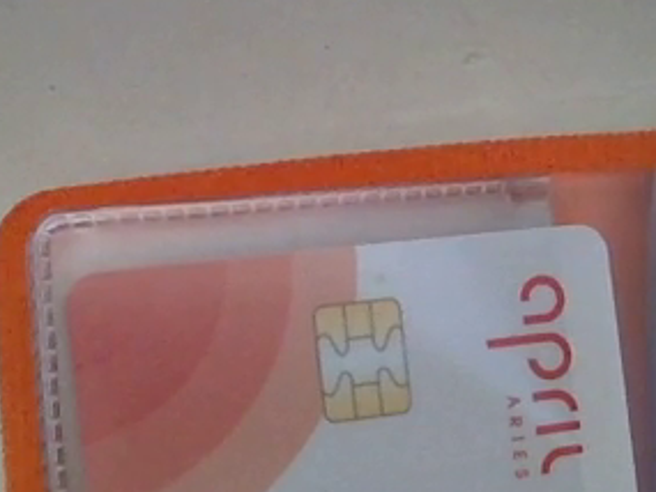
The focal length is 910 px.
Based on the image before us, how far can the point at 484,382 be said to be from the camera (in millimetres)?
97

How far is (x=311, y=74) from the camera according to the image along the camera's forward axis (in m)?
0.101

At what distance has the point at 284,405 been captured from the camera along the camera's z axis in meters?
0.095

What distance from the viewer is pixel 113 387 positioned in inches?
3.68

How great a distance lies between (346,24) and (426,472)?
0.164 ft

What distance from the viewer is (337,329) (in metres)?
0.097

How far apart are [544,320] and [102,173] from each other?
5.1 centimetres

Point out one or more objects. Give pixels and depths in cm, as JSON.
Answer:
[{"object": "credit card", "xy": [344, 481], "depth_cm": 9.4}]

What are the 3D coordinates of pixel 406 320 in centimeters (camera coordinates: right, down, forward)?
(0.8, 0.8, 9.8)

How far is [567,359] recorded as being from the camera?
0.099m

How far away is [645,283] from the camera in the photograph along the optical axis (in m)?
0.101

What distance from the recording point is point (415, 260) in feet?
0.325

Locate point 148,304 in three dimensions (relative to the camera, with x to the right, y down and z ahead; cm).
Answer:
(-1.9, 0.6, 9.5)

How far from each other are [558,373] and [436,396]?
1.4 centimetres
